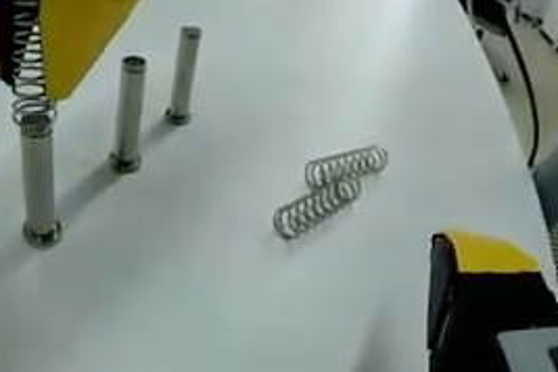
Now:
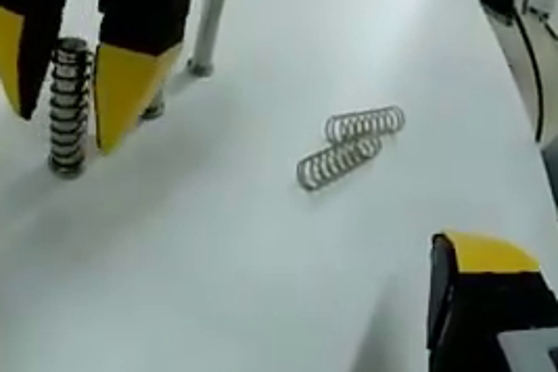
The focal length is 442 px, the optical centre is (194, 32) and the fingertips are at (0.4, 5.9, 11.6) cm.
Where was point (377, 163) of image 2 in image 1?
[359, 205]
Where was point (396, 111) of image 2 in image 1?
[378, 151]
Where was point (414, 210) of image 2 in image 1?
[399, 248]
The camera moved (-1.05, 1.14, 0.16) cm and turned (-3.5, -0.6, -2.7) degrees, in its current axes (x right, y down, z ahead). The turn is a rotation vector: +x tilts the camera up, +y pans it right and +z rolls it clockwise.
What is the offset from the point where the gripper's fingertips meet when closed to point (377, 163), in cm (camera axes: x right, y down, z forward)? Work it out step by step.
Match in image 1: (359, 205)
Lens distortion: significant, but it mostly cancels in the depth
Without the rotation = (359, 205) rotated by (3.5, 0.6, 2.7) degrees = (353, 183)
Parallax in x = 353 - 377 = -24 px
Pixels from centre = 353 - 194 = 159 px
Depth = (focal length × move right - pixels from centre × move ahead) / parallax = (442 × (-1.05) - 159 × 0.16) / (-24) = (-464.1 - 25.44) / (-24) = -489.54 / (-24) = 20.4 cm
Right of the camera ≈ 9.3 cm
Down from the camera ≈ 6.7 cm
From the fingertips = (right, down, depth) - fingertips = (9.3, 6.7, 20.4) - (0.4, 5.9, 11.6) = (8.9, 0.8, 8.8) cm
Would closing now pinch that exact spot? no
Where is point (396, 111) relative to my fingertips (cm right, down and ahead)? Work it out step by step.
Match in image 1: (378, 151)
Lens distortion: too large to triangulate
Depth ≈ 24.7 cm
Right of the camera ≈ 12.3 cm
Down from the camera ≈ 4.8 cm
From the fingertips = (right, down, depth) - fingertips = (12.3, 4.8, 24.7) - (0.4, 5.9, 11.6) = (11.9, -1.1, 13.1) cm
Would closing now pinch that exact spot? no
